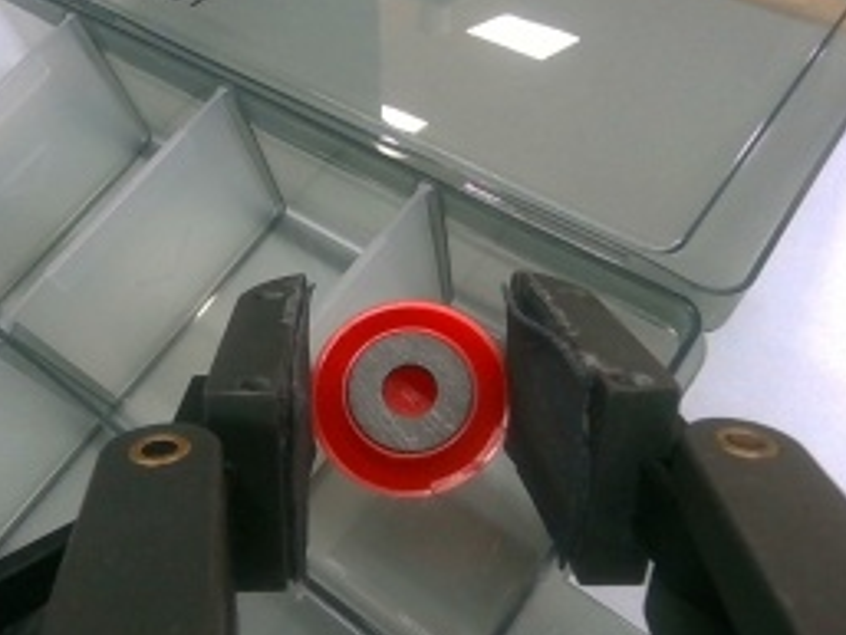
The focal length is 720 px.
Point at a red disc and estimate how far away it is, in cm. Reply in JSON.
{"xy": [409, 475], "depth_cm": 9.1}
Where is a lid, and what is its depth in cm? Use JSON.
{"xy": [627, 93], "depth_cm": 17.4}
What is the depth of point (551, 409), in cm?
8.3
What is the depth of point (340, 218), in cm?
17.2
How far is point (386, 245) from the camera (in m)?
0.120
